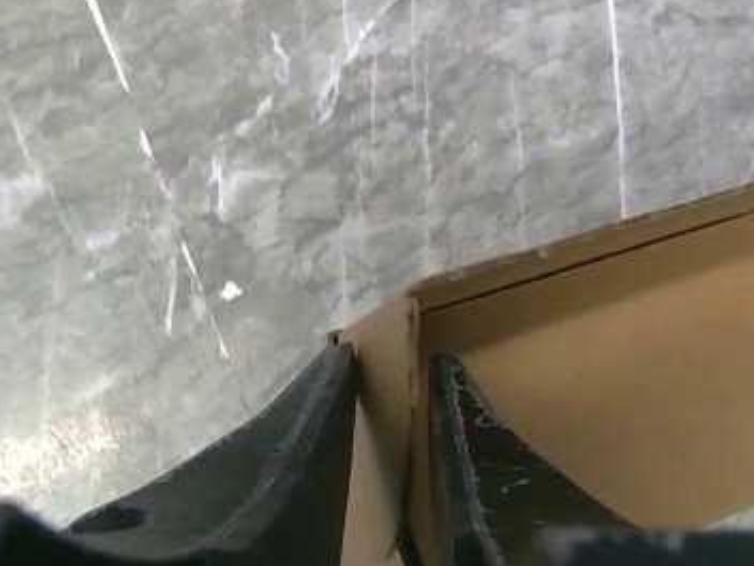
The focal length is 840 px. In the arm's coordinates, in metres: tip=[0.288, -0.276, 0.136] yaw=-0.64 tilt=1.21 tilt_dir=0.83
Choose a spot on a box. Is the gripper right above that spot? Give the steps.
Box: at (665, 371)
Going straight down, the gripper lands at: (392, 368)
Offset right in the picture ≈ 0.061 m
Offset up in the picture ≈ 0.005 m
Picture right, in the arm's axes = (cos(yaw), sin(yaw)) = (cos(-0.64), sin(-0.64)) = (0.802, -0.597)
Picture up, in the arm's axes = (-sin(yaw), cos(yaw)) = (0.597, 0.802)
Move = offset right × picture right + offset up × picture up = 0.061 × (0.802, -0.597) + 0.005 × (0.597, 0.802) = (0.052, -0.032) m
New position = tip + move = (0.288, -0.276) + (0.052, -0.032) = (0.340, -0.308) m
Length of the move = √(0.052² + (-0.032)²) = 0.061 m
Lined up (within 0.02 m)? 0.061 ≥ 0.02, so no
